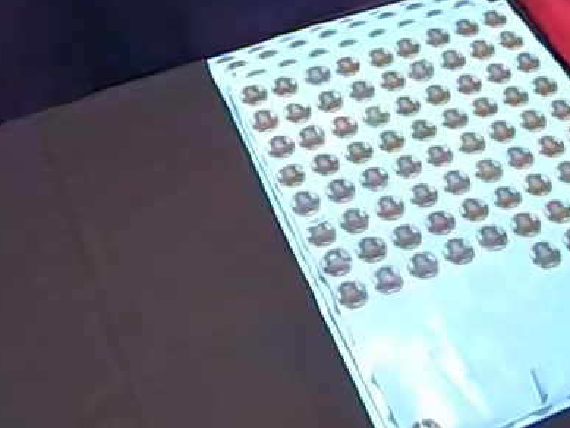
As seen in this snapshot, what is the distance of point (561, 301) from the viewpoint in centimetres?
76.6

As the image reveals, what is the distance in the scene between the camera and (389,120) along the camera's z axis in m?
0.893

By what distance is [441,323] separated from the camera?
0.760 m

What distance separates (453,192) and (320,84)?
20.3 centimetres

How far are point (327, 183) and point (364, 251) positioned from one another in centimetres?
9.1

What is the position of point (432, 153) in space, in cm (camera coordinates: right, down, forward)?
(16.1, -6.5, 86.3)

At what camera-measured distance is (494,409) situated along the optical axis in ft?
2.333

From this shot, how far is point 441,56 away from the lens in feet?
3.067

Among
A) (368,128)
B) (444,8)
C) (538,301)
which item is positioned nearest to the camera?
(538,301)

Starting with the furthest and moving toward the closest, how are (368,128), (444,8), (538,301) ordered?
(444,8) > (368,128) > (538,301)

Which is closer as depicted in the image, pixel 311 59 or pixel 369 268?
pixel 369 268

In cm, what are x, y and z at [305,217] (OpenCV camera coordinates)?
(2.4, 0.4, 83.0)

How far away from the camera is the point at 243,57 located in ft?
3.136

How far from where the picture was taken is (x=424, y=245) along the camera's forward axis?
80.3cm

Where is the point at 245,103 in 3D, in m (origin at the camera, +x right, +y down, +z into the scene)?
(-0.040, -0.121, 0.911)

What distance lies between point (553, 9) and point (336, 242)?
0.388 metres

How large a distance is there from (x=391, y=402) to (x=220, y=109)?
1.243 feet

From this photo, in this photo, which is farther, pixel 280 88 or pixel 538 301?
pixel 280 88

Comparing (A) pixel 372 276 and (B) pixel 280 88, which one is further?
(B) pixel 280 88

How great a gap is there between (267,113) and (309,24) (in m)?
0.149

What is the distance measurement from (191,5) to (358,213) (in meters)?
0.296

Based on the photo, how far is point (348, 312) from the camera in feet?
2.526

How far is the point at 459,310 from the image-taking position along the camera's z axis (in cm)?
76.5
